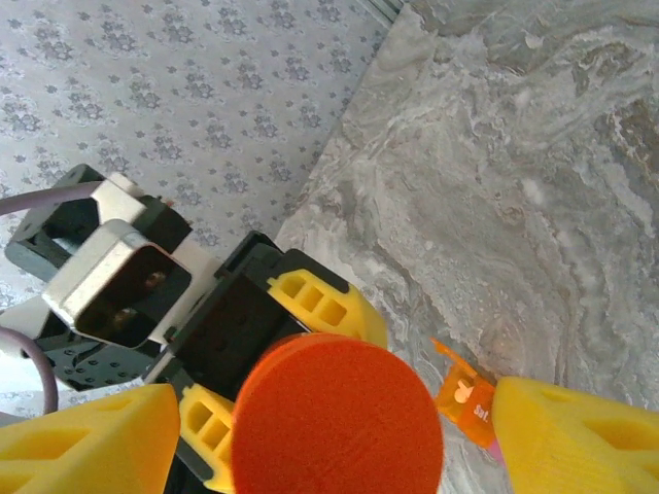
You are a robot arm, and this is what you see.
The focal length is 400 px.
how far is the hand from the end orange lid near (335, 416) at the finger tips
0.005m
